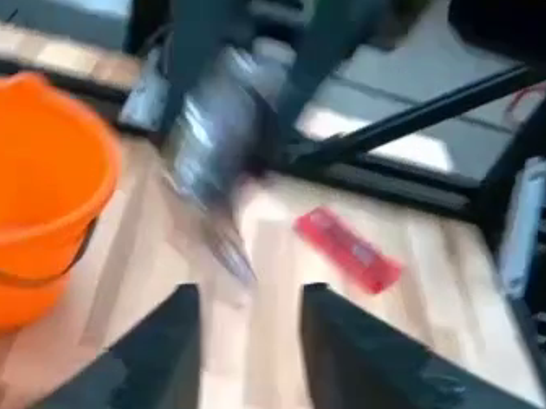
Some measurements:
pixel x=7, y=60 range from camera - 61.0 centimetres.
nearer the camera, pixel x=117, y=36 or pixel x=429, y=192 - Pixel x=429, y=192.
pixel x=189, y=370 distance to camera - 7.9 centimetres.
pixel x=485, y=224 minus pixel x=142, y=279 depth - 22.3 centimetres.
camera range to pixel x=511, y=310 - 58.1 centimetres.
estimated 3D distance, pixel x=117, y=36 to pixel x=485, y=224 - 240.1 centimetres.
